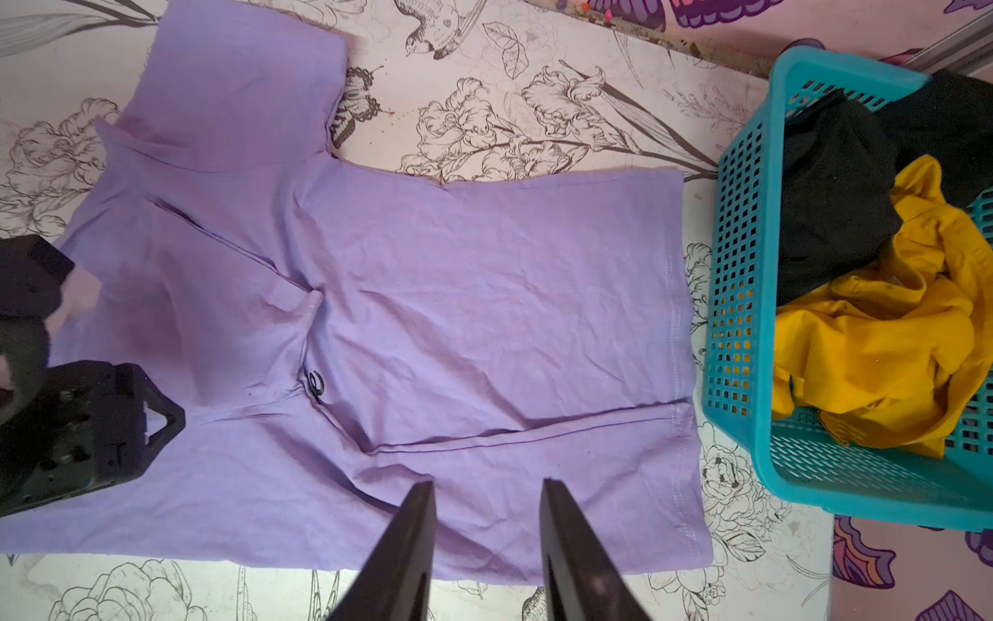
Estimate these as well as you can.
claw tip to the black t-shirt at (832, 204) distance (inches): 15.0
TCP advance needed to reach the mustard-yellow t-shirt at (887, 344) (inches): 6.8
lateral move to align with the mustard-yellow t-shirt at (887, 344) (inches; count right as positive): 12.4
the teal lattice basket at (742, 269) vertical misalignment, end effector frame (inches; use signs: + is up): -1.2
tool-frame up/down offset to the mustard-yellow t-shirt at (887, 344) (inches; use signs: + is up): -2.4
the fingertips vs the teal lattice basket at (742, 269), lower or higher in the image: lower
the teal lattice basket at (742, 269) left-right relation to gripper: right
